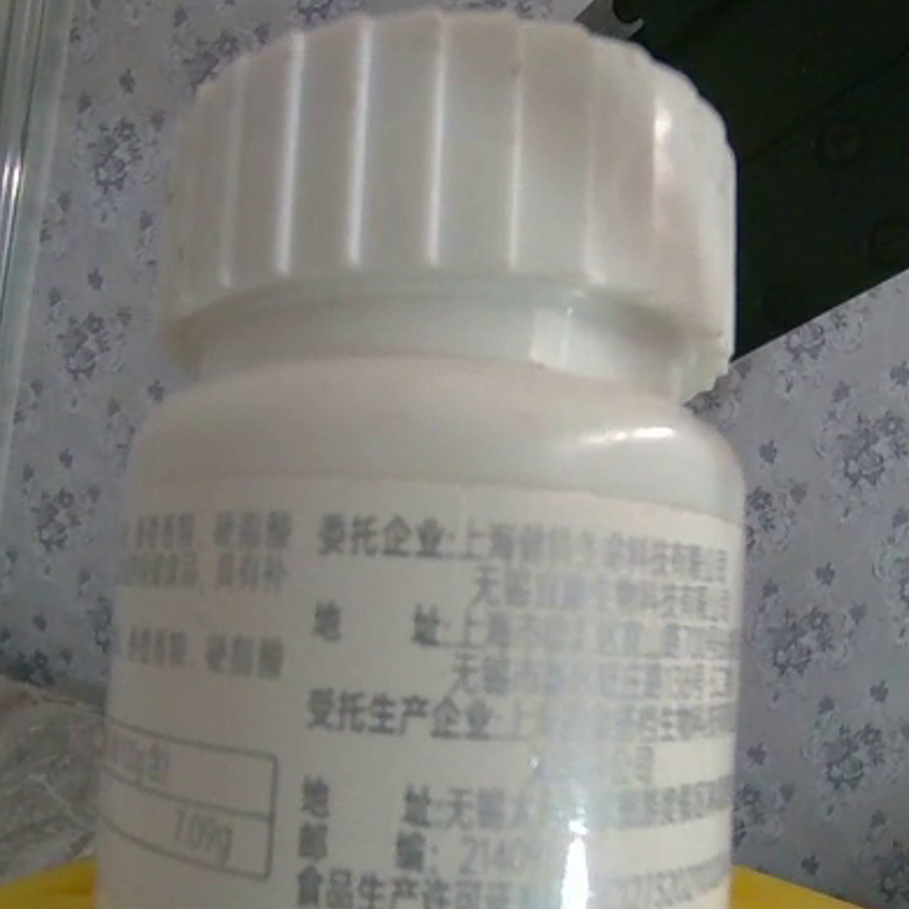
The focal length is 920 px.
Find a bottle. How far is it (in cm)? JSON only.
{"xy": [414, 838], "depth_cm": 5.6}
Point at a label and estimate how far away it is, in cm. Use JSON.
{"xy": [424, 717], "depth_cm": 5.6}
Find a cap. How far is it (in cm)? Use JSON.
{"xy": [408, 152], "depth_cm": 6.2}
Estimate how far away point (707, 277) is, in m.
0.069
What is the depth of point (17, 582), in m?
0.697
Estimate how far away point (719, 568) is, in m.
0.067
